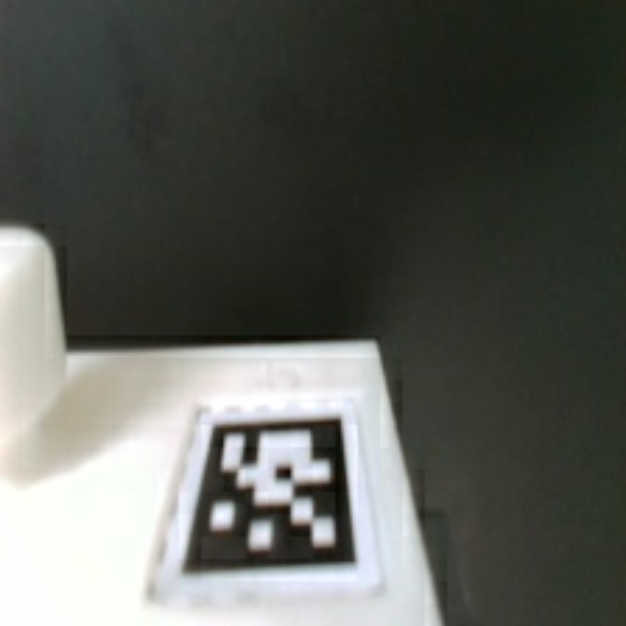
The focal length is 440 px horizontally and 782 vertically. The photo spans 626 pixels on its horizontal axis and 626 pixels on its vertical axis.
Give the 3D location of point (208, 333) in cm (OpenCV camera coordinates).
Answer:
(-2.6, 0.3, 10.4)

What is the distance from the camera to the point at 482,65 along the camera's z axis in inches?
3.88

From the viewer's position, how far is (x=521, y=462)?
117 mm

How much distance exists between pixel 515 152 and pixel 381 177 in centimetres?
3.2

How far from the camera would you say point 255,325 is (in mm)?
104

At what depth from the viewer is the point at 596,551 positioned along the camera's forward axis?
0.124 metres

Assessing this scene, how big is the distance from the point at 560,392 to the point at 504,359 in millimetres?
17

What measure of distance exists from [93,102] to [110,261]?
0.064 ft

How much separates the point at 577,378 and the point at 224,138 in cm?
9.4

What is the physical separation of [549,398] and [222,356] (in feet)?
0.275

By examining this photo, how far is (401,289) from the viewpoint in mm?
106

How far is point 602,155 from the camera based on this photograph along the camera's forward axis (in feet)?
0.343

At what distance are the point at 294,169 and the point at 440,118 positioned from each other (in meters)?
0.033

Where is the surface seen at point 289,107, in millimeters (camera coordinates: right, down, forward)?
(-6, -25, 97)

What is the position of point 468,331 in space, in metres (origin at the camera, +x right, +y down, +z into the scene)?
(0.037, 0.003, 0.110)

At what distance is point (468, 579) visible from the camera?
0.400ft

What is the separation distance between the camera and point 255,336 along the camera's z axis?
4.13 inches

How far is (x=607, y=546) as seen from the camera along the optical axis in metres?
0.124
